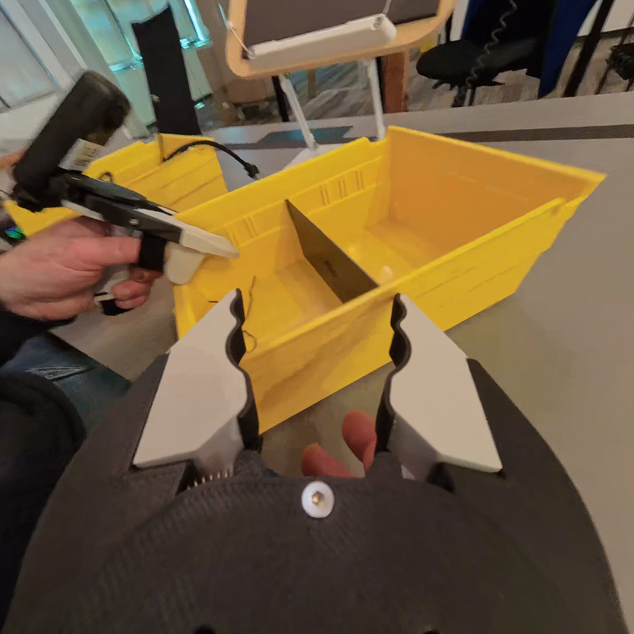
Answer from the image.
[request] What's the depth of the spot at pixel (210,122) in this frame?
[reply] 412.2 centimetres, roughly.
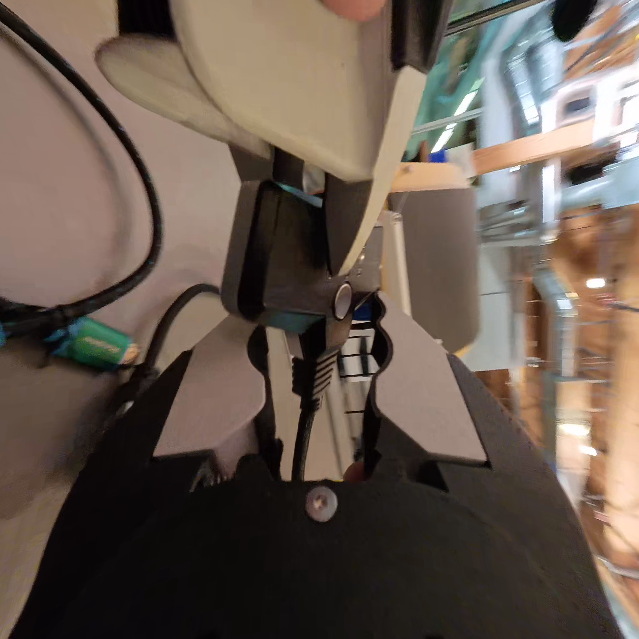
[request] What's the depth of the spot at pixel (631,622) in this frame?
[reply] 281.3 centimetres, roughly.
